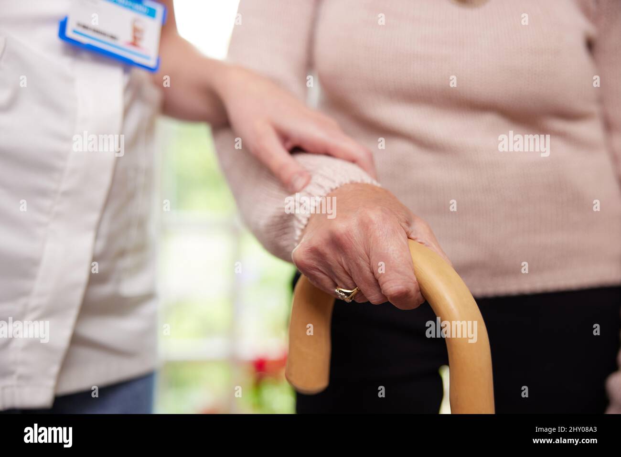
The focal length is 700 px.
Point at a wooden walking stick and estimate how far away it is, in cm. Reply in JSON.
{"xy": [443, 306], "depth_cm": 43.0}
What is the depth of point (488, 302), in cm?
61.7
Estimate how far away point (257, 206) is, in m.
0.59
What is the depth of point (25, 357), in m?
0.58
